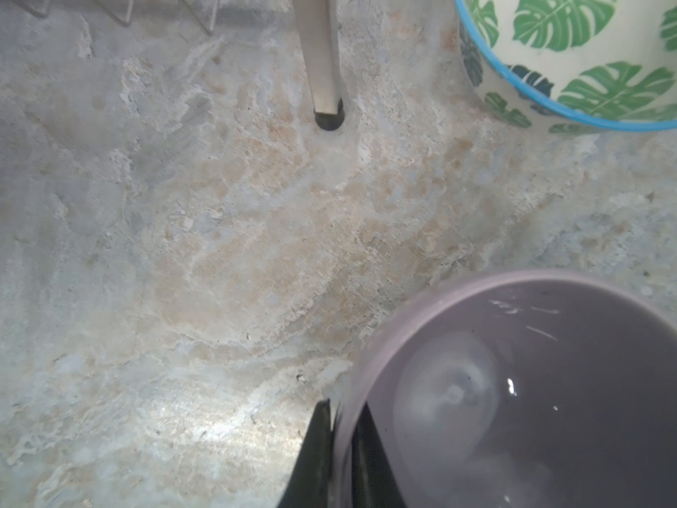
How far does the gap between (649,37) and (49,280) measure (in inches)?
12.65

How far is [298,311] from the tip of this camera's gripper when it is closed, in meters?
0.06

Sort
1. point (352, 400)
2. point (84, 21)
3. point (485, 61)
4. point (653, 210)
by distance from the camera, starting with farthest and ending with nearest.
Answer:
1. point (84, 21)
2. point (653, 210)
3. point (485, 61)
4. point (352, 400)

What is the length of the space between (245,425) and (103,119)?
178 millimetres

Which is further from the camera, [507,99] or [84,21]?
[84,21]

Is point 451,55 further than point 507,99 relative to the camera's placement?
Yes

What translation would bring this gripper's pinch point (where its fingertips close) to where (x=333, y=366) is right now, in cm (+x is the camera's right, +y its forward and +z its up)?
(-0.3, 5.1, -0.4)

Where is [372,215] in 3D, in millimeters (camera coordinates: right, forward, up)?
(18, 151, 19)

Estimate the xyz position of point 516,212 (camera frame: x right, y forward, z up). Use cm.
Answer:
(9.3, 14.8, 2.0)

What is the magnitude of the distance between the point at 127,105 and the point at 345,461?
200 mm

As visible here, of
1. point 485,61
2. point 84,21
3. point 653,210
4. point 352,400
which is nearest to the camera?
point 352,400

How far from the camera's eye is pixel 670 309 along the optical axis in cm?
13.9

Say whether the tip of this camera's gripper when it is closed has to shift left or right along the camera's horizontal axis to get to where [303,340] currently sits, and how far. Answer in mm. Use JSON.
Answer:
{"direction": "left", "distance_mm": 19}

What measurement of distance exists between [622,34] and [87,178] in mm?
287

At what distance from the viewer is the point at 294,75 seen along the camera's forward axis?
0.528ft

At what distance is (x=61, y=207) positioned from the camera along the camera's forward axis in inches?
6.32

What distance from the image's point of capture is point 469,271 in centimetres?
14.6

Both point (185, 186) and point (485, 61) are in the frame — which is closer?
point (485, 61)

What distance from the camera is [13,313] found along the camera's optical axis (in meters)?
0.16

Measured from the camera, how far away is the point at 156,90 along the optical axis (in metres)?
0.16

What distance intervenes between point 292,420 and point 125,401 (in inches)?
3.45

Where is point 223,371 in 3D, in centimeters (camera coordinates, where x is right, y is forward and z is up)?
(-5.9, 14.8, -5.7)

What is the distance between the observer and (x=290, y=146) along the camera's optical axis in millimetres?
157

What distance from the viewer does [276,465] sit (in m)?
0.14

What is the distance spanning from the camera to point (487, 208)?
0.488 feet

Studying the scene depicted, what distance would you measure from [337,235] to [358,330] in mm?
48

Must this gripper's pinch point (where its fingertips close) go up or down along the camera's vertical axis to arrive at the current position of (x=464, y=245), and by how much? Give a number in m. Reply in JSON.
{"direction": "up", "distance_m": 0.055}
